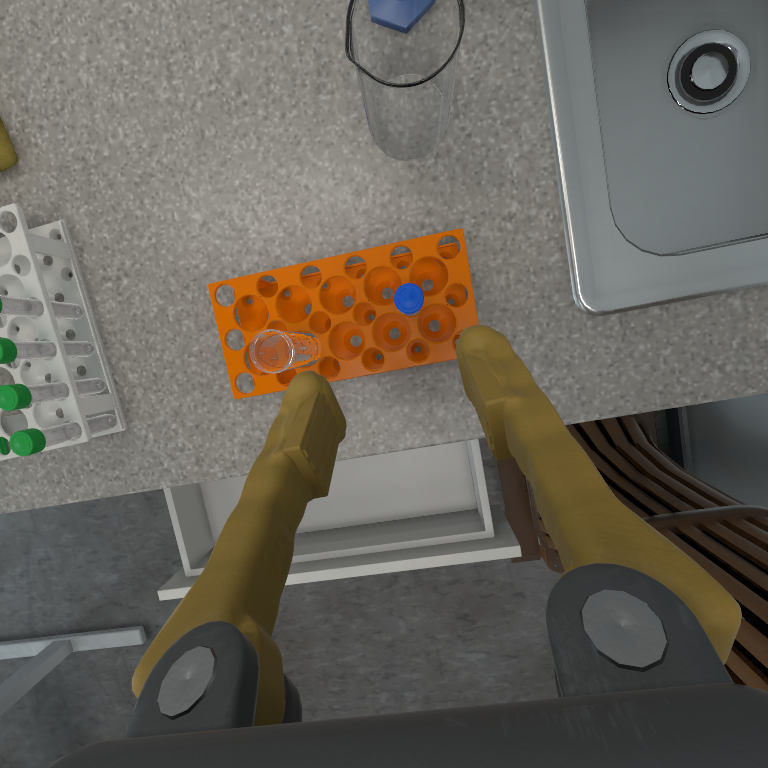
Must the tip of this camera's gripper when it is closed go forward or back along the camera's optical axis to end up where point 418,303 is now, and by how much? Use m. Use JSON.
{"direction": "forward", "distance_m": 0.106}

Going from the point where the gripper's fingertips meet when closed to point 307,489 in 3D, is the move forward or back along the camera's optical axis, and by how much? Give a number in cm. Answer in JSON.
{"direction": "back", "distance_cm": 2.5}

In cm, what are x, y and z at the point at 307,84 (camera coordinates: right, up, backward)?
(-6.6, 25.7, -31.6)

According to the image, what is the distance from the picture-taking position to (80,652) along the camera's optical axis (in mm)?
1497

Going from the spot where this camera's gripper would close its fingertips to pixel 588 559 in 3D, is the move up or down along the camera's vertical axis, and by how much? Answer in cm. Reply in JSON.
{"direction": "down", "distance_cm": 2.7}

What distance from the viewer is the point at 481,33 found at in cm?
30.0

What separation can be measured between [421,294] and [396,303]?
1.7 centimetres

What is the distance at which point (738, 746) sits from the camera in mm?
29

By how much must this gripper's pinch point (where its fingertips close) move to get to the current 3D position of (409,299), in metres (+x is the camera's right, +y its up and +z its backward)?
(0.012, 0.056, -0.107)

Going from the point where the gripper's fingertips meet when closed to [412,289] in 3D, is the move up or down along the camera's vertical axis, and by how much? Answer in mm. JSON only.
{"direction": "up", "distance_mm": 63}

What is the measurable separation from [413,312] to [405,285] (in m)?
0.02

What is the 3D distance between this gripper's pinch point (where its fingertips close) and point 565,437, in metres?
0.07

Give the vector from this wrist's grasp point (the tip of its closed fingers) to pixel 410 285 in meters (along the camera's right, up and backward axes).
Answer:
(0.012, 0.065, -0.106)

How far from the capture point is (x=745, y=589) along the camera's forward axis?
44.9 cm

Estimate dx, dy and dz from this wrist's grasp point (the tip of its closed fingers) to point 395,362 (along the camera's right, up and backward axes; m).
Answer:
(0.004, 0.017, -0.155)

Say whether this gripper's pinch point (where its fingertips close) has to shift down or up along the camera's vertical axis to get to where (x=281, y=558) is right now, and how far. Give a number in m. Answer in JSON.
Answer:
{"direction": "down", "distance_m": 0.042}

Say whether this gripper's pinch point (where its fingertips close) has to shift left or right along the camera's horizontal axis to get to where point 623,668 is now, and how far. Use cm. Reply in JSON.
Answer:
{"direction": "right", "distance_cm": 2.3}

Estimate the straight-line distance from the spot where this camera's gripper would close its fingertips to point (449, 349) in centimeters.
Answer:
15.9

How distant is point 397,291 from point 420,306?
18 millimetres

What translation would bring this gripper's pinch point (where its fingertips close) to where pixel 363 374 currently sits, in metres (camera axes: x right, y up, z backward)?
(-0.021, 0.008, -0.158)
